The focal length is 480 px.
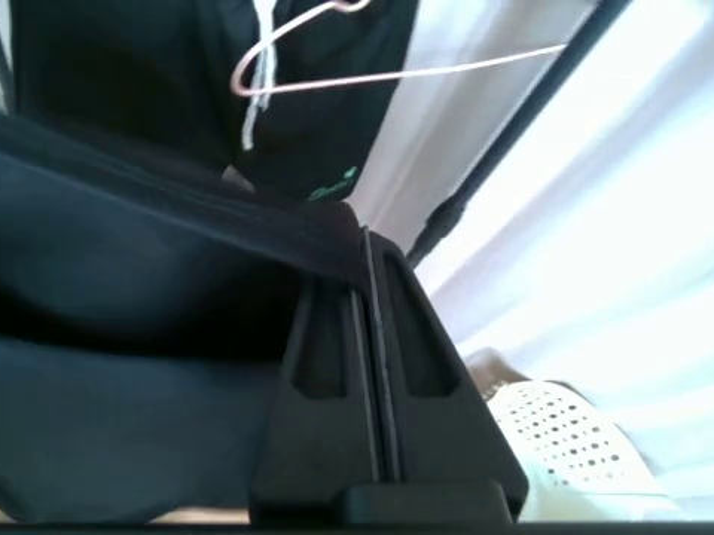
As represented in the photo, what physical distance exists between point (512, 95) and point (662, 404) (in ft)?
2.475

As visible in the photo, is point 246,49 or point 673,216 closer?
point 246,49

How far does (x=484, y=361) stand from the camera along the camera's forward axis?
125.3 centimetres

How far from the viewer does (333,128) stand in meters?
0.738

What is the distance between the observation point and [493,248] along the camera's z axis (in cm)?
97.3

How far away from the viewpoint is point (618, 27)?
0.598 meters

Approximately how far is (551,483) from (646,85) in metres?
1.070

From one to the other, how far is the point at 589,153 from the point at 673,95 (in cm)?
13.2

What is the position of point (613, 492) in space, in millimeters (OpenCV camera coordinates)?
(592, 523, 1168)

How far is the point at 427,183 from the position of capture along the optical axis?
0.899 metres

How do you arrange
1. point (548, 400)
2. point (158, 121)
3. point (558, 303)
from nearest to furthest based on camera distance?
point (158, 121), point (558, 303), point (548, 400)

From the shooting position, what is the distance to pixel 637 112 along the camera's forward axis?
0.682 m

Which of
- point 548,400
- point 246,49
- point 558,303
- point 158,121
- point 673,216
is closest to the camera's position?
point 246,49

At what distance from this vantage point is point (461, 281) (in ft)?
3.533

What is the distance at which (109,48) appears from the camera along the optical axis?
445 mm

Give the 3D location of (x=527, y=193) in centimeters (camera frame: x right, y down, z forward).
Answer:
(29.3, -12.8, 86.6)

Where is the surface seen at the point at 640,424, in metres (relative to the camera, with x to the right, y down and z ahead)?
(0.626, 0.349, 1.124)

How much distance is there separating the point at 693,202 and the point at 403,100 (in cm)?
43.2

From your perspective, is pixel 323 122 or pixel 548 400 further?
pixel 548 400

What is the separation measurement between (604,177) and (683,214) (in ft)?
0.372

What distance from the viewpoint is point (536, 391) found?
48.07 inches

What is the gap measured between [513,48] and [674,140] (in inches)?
9.39

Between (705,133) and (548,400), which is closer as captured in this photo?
(705,133)
